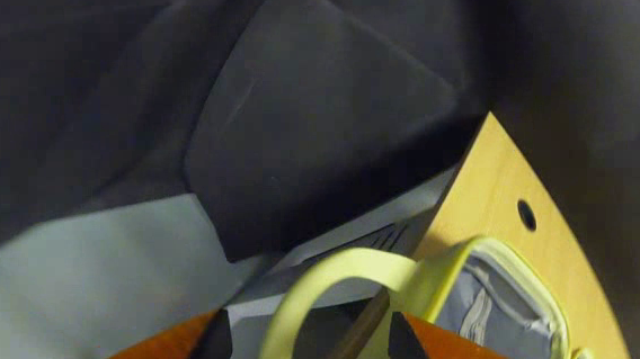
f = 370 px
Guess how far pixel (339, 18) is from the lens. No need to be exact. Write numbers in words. fifty-two centimetres
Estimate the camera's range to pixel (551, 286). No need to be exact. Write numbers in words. forty-six centimetres
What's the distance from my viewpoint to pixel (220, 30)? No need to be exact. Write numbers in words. forty-eight centimetres
